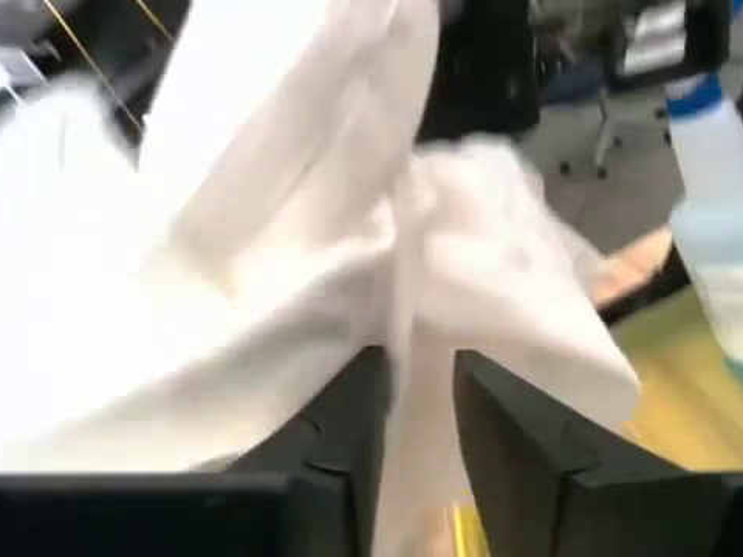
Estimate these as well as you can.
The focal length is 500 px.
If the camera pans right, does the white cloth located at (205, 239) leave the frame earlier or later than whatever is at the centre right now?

earlier

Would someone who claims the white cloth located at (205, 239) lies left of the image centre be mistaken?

no

